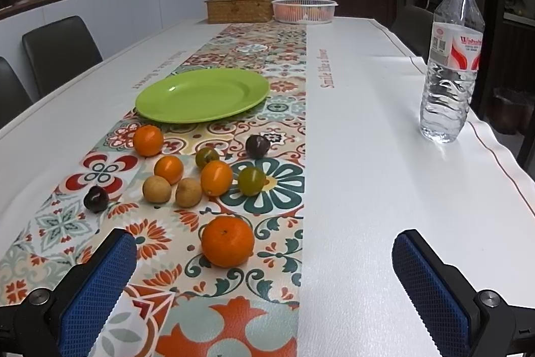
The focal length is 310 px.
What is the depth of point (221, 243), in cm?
21.7
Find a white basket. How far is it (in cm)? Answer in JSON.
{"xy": [300, 9], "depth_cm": 110.1}
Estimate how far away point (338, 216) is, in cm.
27.5
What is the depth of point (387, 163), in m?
0.342
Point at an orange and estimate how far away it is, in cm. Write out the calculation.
Location: (228, 240)
Opposite edges: (201, 241), (253, 241)
Span in the image = 253 - 201 = 52 px
Real span ≈ 3.9 cm
Distance from the camera = focal length × real span / span in the image = 310 × 3.9 / 52 = 23.2 cm
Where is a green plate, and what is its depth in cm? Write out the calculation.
Location: (208, 94)
Opposite edges: (135, 105), (268, 86)
Span in the image = √((268 - 135)² + (105 - 86)²) = 134 px
Real span ≈ 21.6 cm
Distance from the camera = focal length × real span / span in the image = 310 × 21.6 / 134 = 50.0 cm
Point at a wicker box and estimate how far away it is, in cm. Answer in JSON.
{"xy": [253, 7], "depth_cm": 114.3}
